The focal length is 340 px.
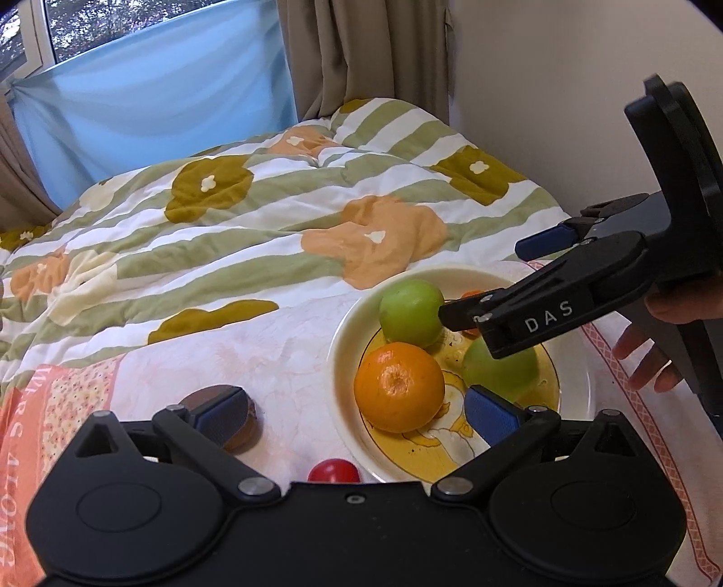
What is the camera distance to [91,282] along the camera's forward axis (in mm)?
602

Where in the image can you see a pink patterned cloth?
(58, 406)

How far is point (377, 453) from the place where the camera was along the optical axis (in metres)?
0.21

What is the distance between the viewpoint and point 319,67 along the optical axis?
91.0 cm

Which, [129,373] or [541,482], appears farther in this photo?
[129,373]

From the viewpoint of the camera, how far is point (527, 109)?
2.695 ft

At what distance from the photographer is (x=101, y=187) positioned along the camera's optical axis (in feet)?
2.82

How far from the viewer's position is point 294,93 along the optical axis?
102.1 cm

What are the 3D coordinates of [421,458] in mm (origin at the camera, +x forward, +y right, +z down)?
(210, 44, 98)

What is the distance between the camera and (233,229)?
0.68 metres

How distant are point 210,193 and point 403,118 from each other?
0.60m

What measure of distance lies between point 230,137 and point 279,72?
339 millimetres

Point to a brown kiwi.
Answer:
(251,420)

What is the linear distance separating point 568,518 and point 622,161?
936 mm

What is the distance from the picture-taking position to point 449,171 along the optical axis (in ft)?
2.64

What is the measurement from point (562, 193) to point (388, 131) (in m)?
0.56

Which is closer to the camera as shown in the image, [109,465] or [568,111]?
[109,465]

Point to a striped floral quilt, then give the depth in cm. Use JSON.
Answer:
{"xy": [271, 216], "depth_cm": 69.2}

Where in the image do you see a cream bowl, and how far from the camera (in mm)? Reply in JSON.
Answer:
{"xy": [578, 361], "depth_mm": 220}

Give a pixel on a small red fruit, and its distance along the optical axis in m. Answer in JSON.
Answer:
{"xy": [334, 471], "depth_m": 0.192}

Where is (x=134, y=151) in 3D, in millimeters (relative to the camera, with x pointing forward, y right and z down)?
(1031, -899, -658)

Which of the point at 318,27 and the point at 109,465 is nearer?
the point at 109,465
